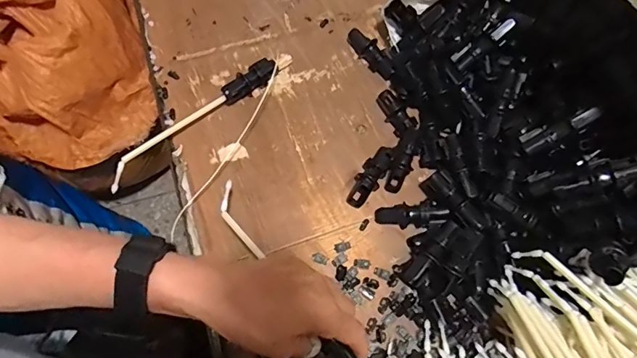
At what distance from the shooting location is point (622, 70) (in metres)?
0.376

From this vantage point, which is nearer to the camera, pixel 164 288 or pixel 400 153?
pixel 164 288

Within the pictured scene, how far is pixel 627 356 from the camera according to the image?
12.58 inches

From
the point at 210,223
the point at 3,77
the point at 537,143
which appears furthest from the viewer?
the point at 3,77

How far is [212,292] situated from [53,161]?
584 millimetres

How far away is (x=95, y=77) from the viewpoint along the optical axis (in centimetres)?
68.3

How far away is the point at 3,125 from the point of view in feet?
2.452

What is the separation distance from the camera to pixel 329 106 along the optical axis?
47.2cm

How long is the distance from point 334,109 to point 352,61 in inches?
2.54

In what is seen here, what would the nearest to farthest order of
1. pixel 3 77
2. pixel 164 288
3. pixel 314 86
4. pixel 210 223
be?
pixel 164 288 → pixel 210 223 → pixel 314 86 → pixel 3 77

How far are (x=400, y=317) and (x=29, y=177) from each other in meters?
0.781

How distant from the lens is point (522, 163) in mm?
391

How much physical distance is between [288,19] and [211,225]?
0.820ft

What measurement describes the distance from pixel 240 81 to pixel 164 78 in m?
0.087

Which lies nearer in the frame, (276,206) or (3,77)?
(276,206)

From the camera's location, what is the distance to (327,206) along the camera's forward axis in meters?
0.436

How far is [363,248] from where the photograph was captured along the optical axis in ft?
1.392

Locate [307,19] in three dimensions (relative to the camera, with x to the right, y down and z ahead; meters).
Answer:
(-0.012, -0.183, 0.504)

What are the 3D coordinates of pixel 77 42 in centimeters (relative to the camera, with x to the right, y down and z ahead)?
(-35.4, -20.1, 64.3)

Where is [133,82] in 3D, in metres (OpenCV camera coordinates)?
(-0.315, -0.164, 0.747)

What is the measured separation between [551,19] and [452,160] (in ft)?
0.529

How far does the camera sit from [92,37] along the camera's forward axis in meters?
0.661

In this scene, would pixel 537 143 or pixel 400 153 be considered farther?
pixel 400 153
